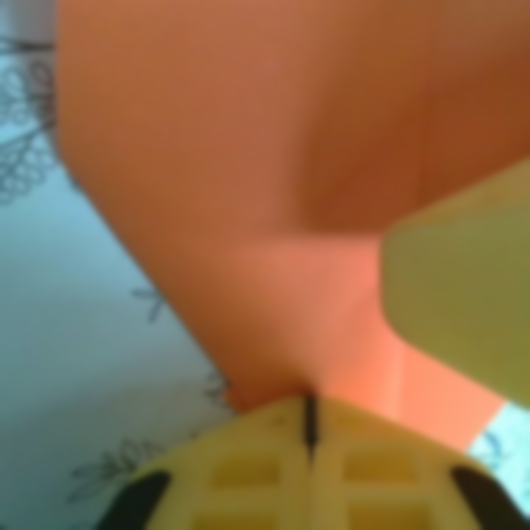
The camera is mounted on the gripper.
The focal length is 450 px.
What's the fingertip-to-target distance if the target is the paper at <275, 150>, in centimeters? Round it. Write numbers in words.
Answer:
Six centimetres
